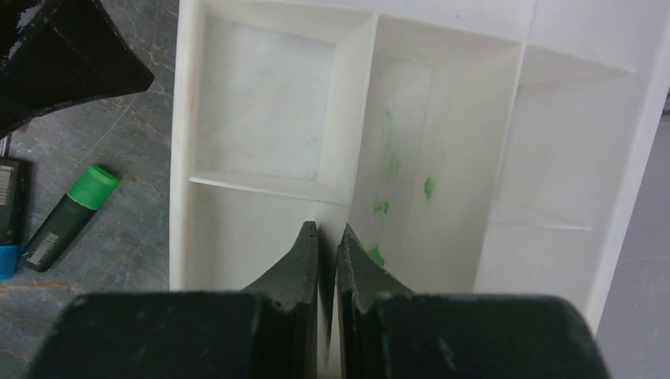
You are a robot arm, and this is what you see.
Ignoring sideways offset, the green marker at <82, 200> is ahead of the fingertips along the gripper's axis by 9.8 centimetres.
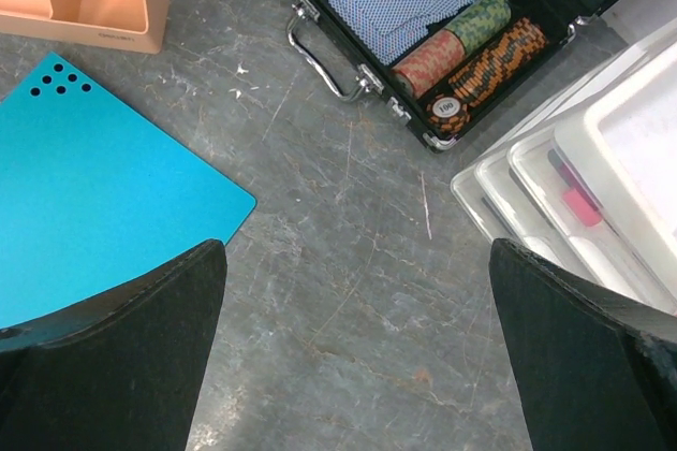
Ignoring sideways offset, the teal binder is ahead of the fingertips along the gripper's axis by 17.9 centimetres.
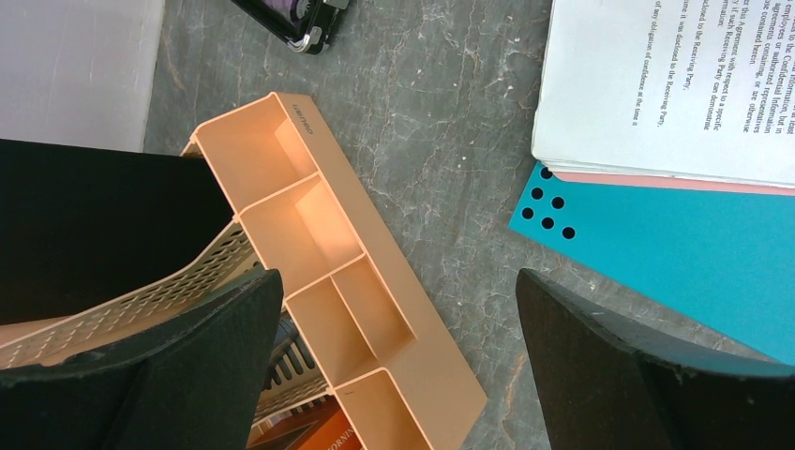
Ignoring sideways offset, the blue folder is ahead of the fingertips along the gripper's axis by 5.9 centimetres.
